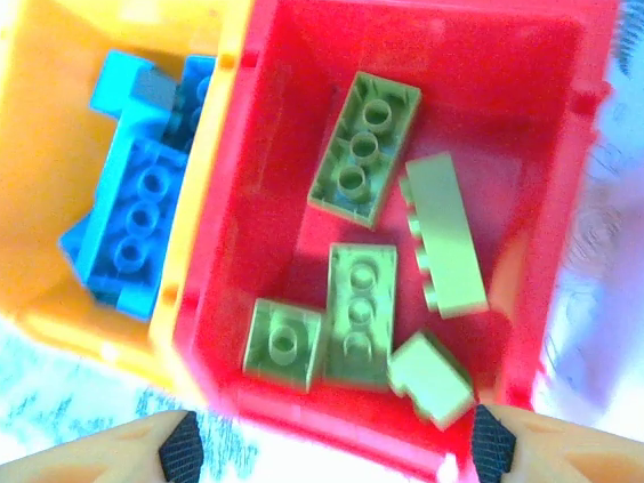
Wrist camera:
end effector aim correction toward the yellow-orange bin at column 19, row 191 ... 146 millimetres left / 13 millimetres up
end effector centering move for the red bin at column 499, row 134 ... 79 millimetres right / 37 millimetres up
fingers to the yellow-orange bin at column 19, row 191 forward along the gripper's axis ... 133 millimetres
